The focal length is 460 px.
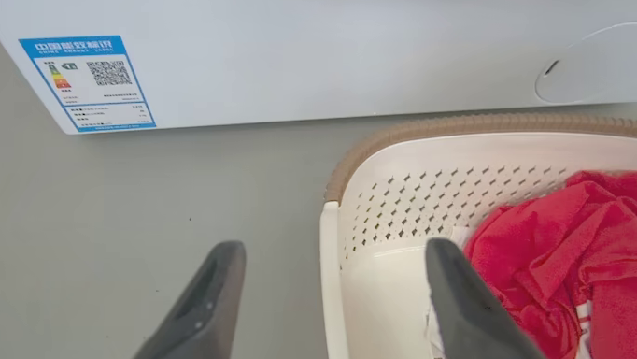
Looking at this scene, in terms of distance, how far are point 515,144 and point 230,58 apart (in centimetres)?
22.5

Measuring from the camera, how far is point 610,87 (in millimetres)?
455

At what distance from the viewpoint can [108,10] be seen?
1.001 feet

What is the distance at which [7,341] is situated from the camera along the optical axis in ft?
1.199

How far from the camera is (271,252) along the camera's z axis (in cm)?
40.8

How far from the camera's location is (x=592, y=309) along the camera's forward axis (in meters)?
0.310

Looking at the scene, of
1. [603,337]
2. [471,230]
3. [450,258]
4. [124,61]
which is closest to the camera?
[450,258]

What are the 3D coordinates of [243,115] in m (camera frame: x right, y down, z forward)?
(-0.069, -0.059, 0.428)

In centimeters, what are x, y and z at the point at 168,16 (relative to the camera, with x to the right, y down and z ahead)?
(-10.1, -11.0, 31.5)

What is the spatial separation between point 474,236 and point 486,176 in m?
0.062

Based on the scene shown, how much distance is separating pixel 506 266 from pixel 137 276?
310 mm

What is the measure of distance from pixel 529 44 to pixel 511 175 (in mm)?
117

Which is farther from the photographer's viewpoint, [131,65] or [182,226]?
[182,226]

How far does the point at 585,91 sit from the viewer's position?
456mm

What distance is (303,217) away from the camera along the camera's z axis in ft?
1.391

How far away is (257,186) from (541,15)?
0.925 ft

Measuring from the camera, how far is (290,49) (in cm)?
35.6

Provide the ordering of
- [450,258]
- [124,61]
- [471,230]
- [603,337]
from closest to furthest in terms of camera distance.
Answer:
[450,258]
[603,337]
[124,61]
[471,230]

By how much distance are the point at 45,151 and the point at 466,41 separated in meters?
0.394

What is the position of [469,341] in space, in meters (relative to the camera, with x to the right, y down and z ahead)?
(0.026, 0.028, 0.076)

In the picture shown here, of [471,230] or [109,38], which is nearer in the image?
[109,38]

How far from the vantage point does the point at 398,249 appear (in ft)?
1.313
